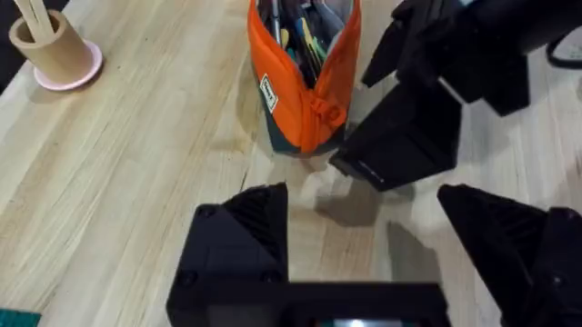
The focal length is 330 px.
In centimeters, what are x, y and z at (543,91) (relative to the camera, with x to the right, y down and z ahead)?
(29.7, -8.8, 38.5)

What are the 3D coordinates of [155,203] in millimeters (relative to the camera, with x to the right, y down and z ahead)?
(-132, 37, 331)

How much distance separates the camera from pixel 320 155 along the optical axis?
35.2 cm

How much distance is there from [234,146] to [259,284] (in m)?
0.252

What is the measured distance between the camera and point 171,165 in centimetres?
35.0

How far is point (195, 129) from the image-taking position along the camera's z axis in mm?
369

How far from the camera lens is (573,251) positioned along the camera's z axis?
0.105 m

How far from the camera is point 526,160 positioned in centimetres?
34.6

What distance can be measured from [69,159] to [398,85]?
342 millimetres

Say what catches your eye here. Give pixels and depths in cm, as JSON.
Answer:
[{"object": "orange-red bag", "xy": [305, 91], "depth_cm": 28.6}, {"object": "table", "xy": [136, 182], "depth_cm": 34.2}, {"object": "tan cup", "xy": [55, 50], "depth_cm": 35.5}]

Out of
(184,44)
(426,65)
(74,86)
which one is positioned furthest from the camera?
(184,44)

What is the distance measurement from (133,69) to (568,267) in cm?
44.3

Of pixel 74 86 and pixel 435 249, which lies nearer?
pixel 435 249

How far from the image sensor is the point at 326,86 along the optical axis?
288 mm

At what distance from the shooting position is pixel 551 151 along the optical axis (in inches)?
13.78

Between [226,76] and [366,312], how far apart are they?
0.352 metres

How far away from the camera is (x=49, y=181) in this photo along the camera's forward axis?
1.131 feet

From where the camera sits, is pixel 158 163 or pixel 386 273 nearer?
pixel 386 273
